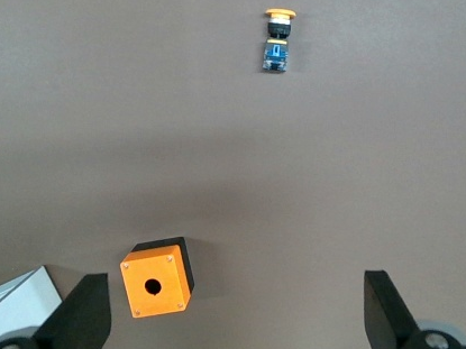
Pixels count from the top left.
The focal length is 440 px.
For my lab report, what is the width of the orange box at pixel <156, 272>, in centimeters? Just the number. 8
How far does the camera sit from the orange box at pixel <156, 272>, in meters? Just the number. 0.55
